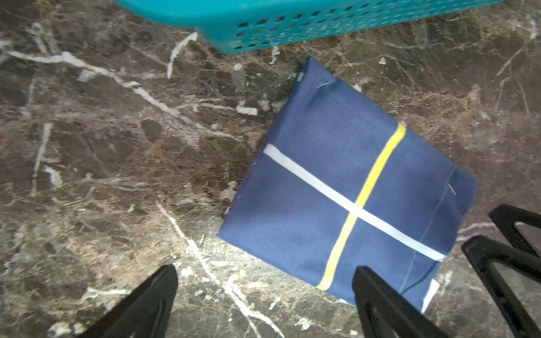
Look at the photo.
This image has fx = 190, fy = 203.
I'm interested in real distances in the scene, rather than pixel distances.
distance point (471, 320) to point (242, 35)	360 mm
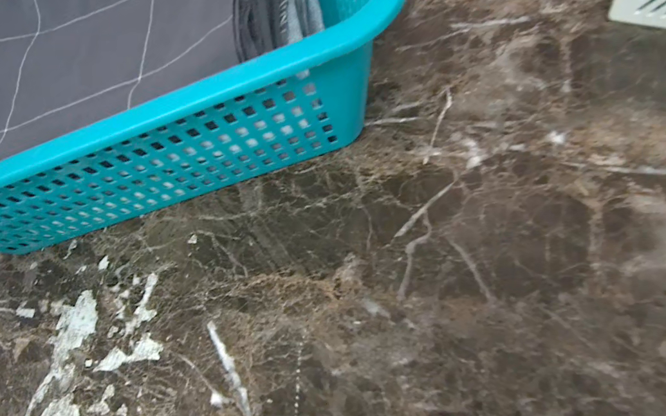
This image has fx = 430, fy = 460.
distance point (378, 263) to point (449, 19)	172 mm
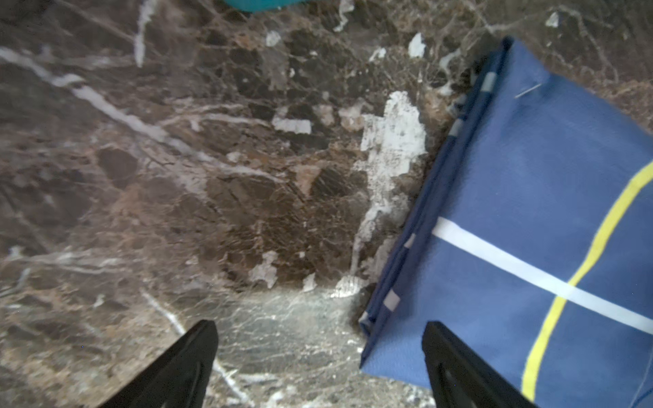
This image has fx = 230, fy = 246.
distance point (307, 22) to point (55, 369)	195 mm
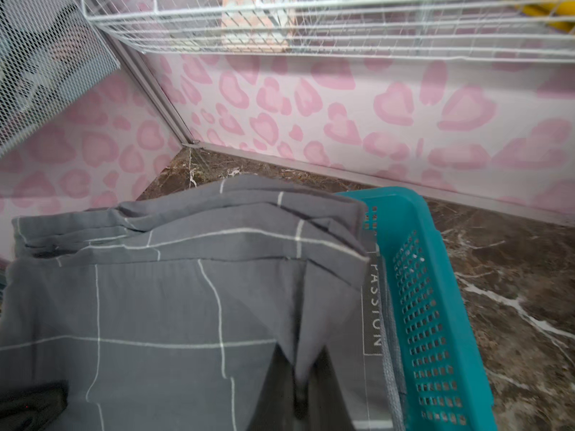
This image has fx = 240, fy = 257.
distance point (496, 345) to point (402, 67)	331 mm
